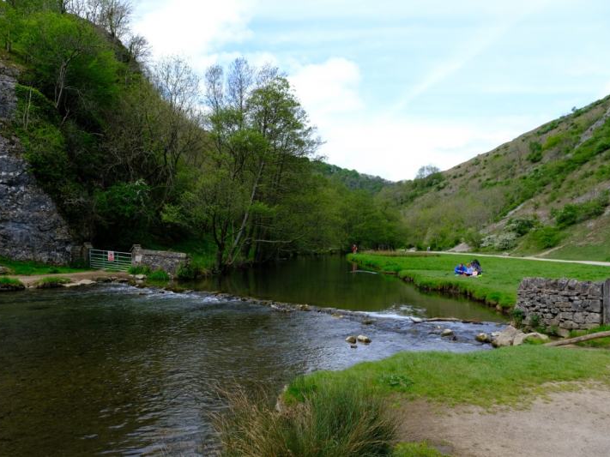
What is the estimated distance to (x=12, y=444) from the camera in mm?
6720

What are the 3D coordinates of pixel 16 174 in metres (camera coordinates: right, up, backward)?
(-22.39, 4.20, -29.78)

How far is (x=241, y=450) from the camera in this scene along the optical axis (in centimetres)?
448

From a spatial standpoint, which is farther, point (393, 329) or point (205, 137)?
point (205, 137)

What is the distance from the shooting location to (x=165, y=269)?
102 ft

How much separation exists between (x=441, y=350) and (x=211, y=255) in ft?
113

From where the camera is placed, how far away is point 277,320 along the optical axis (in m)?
17.8

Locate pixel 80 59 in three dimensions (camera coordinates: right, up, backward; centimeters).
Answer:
(-2187, 1643, -3752)

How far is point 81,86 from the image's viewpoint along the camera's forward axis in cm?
3850

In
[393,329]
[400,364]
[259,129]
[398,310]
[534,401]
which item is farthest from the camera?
[259,129]

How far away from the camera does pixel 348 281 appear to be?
33.4 m

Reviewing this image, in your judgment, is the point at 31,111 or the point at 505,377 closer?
the point at 505,377

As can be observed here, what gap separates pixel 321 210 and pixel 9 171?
2940 cm

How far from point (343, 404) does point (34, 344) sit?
40.9ft

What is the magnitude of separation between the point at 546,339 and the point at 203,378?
1122 cm

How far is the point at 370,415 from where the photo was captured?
5.11m

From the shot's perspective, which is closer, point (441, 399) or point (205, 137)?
point (441, 399)

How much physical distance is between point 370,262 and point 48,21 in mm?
41268

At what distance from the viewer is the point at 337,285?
31.2 meters

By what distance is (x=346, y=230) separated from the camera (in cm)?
7806

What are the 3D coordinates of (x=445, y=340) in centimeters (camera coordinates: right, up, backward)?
(516, -414, -1474)

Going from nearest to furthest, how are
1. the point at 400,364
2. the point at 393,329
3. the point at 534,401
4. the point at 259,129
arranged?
the point at 534,401 → the point at 400,364 → the point at 393,329 → the point at 259,129

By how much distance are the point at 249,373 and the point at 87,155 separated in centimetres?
3438
